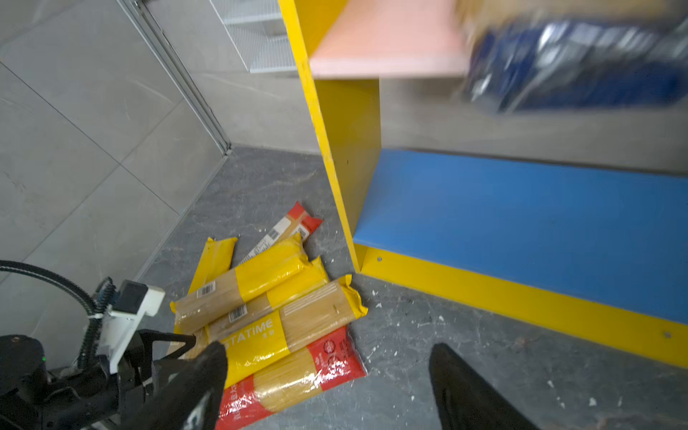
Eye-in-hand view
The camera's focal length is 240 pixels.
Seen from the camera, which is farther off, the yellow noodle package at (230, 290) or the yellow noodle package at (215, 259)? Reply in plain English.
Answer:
Between the yellow noodle package at (230, 290) and the yellow noodle package at (215, 259), the object deeper in the scene is the yellow noodle package at (215, 259).
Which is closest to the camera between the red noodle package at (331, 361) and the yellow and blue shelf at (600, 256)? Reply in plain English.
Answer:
Of the two, the red noodle package at (331, 361) and the yellow and blue shelf at (600, 256), the one nearest the camera is the yellow and blue shelf.
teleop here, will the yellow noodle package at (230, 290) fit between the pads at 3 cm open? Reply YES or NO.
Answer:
NO
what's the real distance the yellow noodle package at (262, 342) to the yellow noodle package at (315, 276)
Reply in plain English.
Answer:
The yellow noodle package at (262, 342) and the yellow noodle package at (315, 276) are 14.7 cm apart.
